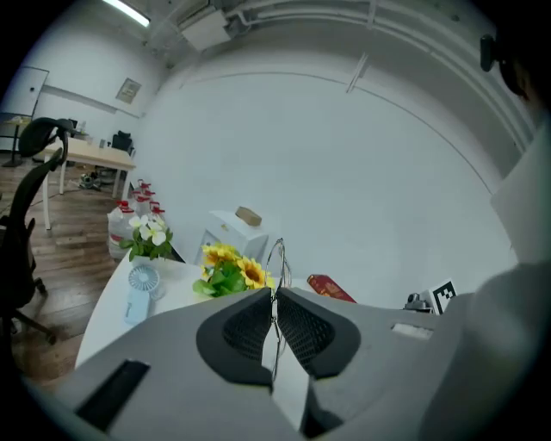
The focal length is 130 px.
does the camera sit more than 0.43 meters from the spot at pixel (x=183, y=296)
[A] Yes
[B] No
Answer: [B] No
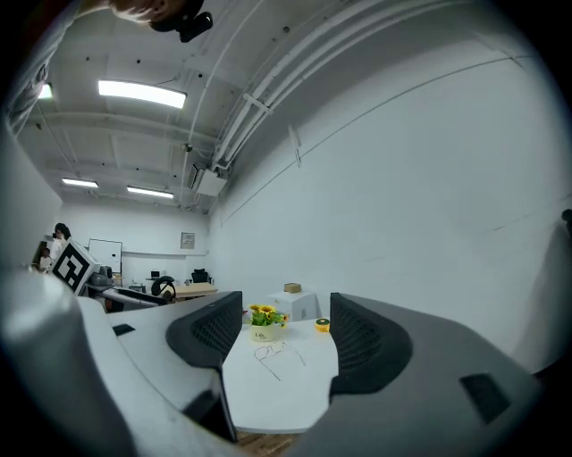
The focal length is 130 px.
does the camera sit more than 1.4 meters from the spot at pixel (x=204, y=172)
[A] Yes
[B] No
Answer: [A] Yes
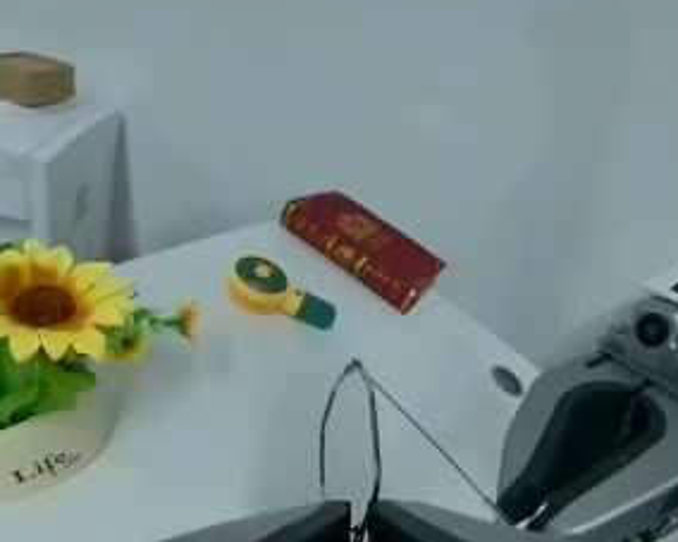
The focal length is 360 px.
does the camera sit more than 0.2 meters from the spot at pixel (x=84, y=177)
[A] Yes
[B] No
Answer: [A] Yes
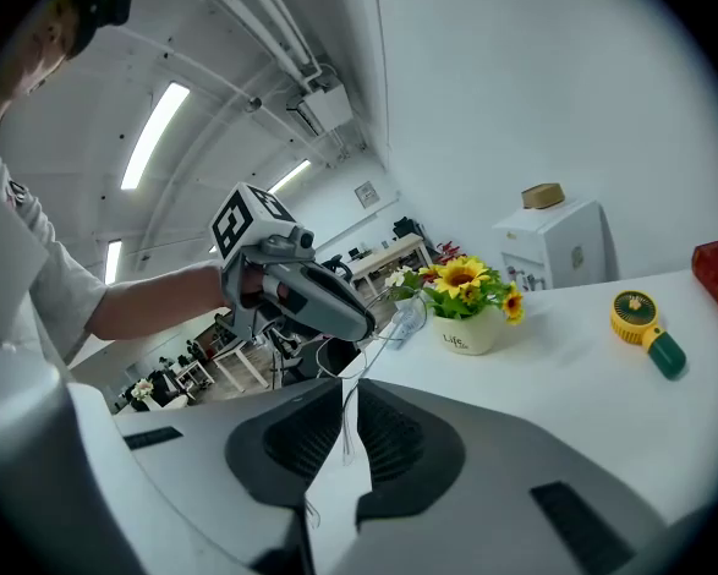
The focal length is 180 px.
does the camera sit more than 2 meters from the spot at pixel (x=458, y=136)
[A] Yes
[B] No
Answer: [B] No
